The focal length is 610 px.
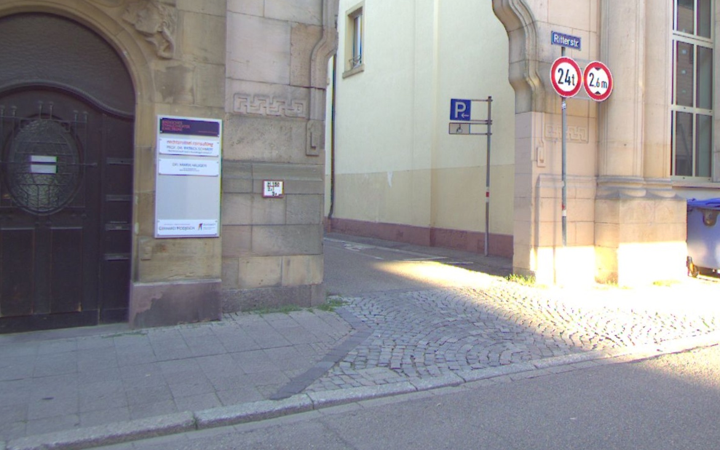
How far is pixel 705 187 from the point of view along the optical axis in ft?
35.1

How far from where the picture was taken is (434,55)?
13560mm

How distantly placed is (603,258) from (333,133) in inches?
448

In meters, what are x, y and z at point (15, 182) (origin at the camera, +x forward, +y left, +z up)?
(6.19, 3.31, 0.41)

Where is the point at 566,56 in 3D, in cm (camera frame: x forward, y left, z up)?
(875, -312, 245)

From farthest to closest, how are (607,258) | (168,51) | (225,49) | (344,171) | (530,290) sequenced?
(344,171) > (607,258) > (530,290) > (225,49) > (168,51)

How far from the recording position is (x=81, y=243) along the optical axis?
21.0ft

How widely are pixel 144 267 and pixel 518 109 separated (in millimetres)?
5707

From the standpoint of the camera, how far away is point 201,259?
6569 millimetres

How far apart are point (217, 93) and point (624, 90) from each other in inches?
242

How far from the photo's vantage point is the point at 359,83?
17256 mm

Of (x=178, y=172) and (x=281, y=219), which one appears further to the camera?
(x=281, y=219)

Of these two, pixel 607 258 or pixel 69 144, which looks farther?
pixel 607 258

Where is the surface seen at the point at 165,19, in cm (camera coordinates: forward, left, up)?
(622, 195, 201)

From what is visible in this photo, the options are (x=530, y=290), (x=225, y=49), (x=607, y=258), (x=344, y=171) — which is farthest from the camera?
(x=344, y=171)

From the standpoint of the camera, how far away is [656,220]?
934 centimetres

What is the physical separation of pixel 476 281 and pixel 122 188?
16.1ft

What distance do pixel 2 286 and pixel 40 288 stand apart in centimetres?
32

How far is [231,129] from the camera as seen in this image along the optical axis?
7.01 meters

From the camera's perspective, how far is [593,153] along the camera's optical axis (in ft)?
31.0

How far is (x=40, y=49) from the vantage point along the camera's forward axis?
432 inches

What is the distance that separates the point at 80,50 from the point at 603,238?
9.64m

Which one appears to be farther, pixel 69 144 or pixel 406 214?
pixel 406 214
